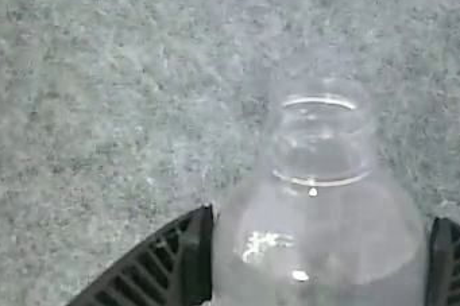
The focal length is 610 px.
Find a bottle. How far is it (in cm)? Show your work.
Pixel: (285, 298)
Endpoints: (213, 267), (426, 267)
Span in the image = 426 - 213 = 213 px
True span ≈ 4.5 cm
Distance from the camera = focal length × true span / span in the image = 610 × 4.5 / 213 = 12.9 cm
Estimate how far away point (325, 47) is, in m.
0.218
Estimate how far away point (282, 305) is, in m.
0.128
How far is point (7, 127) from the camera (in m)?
0.204
